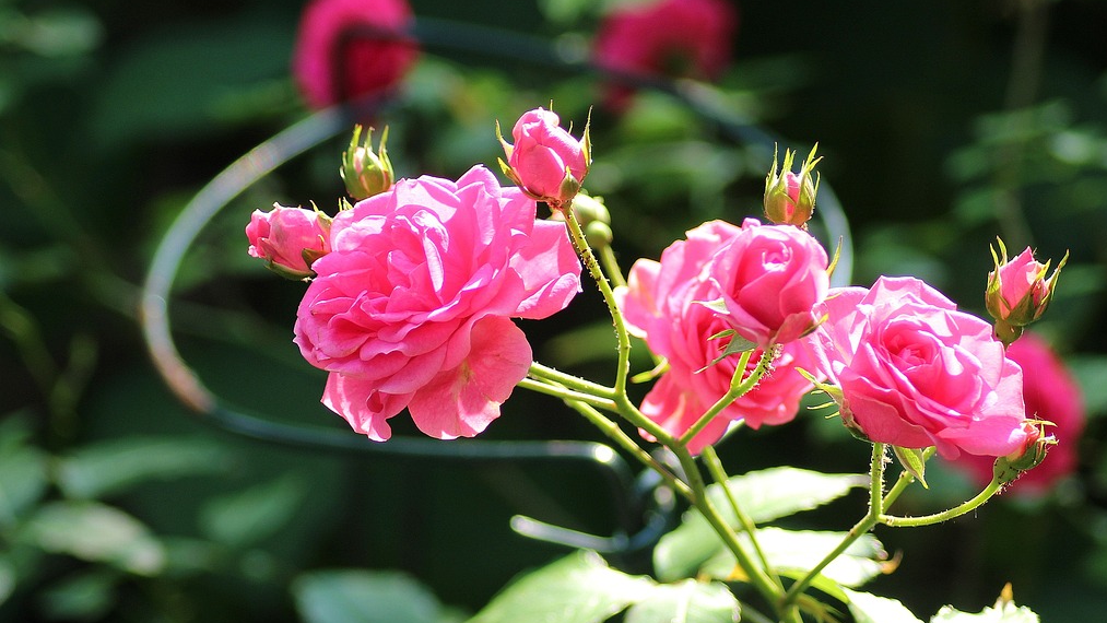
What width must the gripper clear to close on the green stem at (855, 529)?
0.1 inches
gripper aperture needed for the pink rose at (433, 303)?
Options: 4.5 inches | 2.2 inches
2.2 inches
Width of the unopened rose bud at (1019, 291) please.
0.5 inches
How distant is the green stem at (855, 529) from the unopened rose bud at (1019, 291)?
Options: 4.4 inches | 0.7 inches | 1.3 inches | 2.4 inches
2.4 inches
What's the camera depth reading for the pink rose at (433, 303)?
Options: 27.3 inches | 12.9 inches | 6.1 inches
12.9 inches
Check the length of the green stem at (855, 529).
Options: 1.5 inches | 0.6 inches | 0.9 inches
1.5 inches
